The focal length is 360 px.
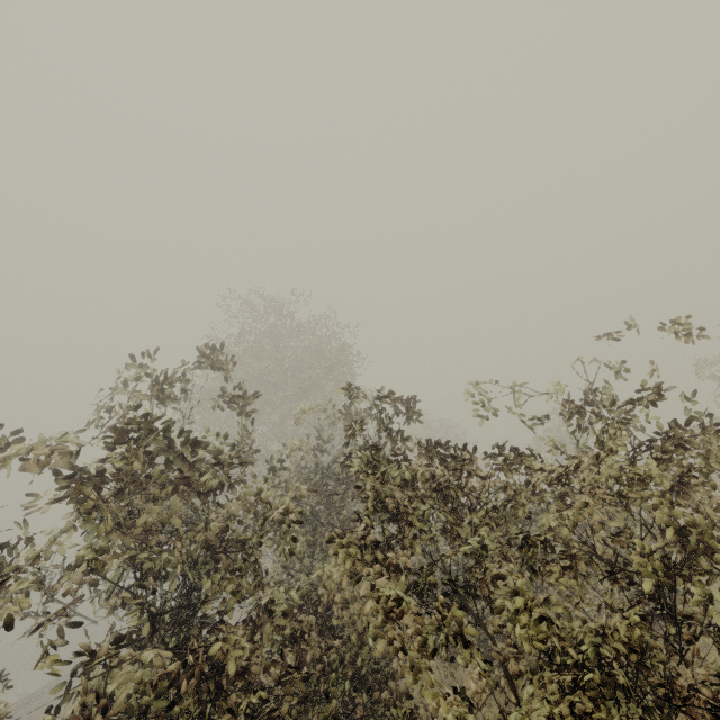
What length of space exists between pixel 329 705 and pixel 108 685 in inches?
103

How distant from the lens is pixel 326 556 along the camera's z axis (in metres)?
7.16

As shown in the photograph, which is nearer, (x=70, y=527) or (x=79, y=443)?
(x=79, y=443)

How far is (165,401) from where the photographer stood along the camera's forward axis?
5203mm

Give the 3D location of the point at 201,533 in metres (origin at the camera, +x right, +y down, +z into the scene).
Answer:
(-2.01, 2.21, 4.59)

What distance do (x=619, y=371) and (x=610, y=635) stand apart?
3.00 m

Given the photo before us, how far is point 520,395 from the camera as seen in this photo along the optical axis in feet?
15.4

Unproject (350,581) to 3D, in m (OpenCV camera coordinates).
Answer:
(-0.16, 3.81, 6.20)

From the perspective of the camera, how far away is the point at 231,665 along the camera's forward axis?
11.5ft

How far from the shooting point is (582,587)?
13.3ft

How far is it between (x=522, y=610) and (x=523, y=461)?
185 cm

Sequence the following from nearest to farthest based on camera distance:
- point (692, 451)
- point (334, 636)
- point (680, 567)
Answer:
1. point (680, 567)
2. point (692, 451)
3. point (334, 636)

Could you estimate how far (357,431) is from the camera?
4578mm

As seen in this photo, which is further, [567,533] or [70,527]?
[70,527]

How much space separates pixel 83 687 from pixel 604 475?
499 cm

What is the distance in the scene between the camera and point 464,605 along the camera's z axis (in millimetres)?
3996

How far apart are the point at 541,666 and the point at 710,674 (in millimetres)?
1518

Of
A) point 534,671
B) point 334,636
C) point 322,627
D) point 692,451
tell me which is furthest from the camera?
point 322,627

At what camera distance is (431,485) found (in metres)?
4.69

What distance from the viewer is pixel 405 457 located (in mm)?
4516

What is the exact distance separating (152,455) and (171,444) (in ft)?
0.99

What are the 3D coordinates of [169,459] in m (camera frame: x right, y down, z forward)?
(-2.23, 1.16, 4.21)
